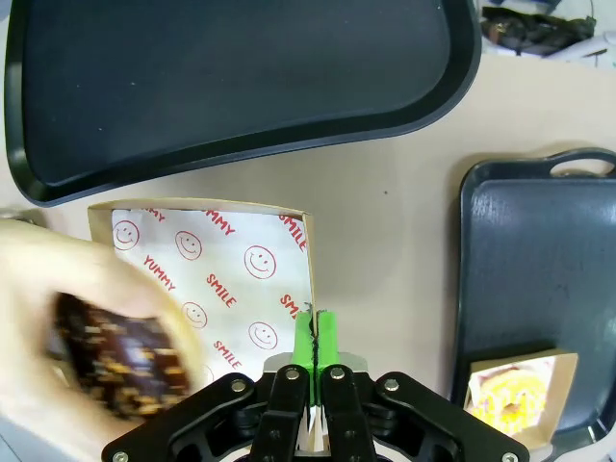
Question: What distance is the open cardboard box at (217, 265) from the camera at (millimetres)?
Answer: It's 165 mm away.

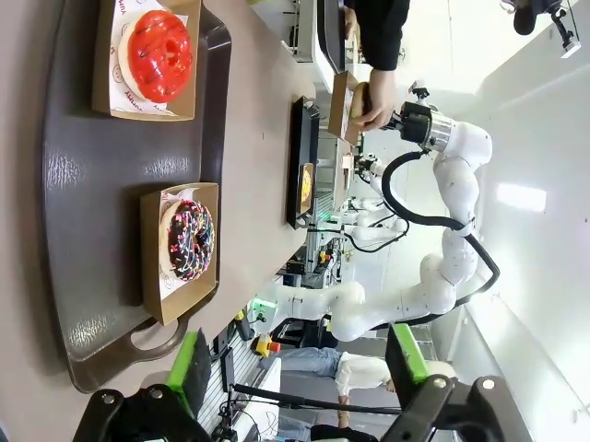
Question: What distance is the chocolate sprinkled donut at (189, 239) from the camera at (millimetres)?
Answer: It's 354 mm away.

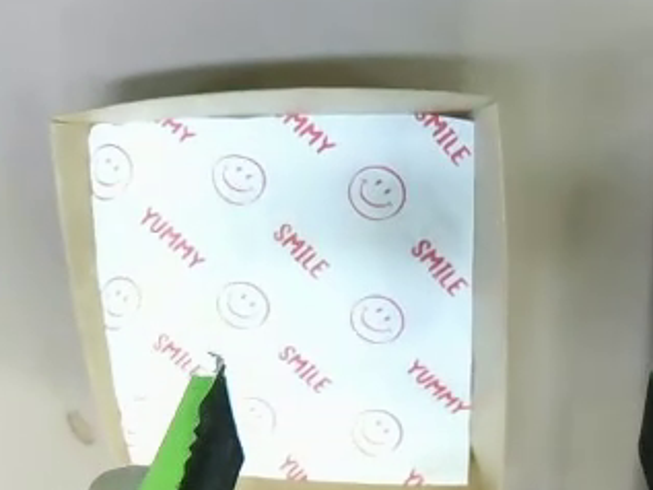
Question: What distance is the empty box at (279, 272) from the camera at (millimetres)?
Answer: It's 244 mm away.

